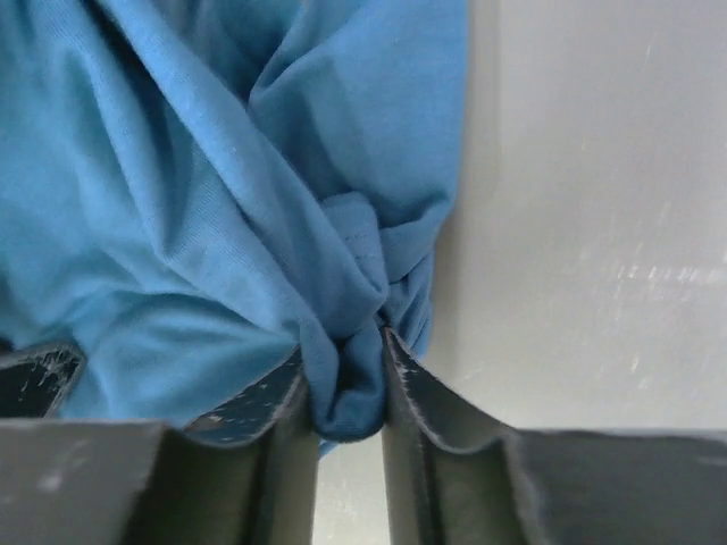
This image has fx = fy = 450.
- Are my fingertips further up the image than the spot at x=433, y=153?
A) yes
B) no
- B
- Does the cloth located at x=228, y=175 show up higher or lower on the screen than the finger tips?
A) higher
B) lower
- A
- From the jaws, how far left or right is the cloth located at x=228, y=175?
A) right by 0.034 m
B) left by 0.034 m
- B
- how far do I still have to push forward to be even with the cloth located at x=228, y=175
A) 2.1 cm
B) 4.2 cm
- A
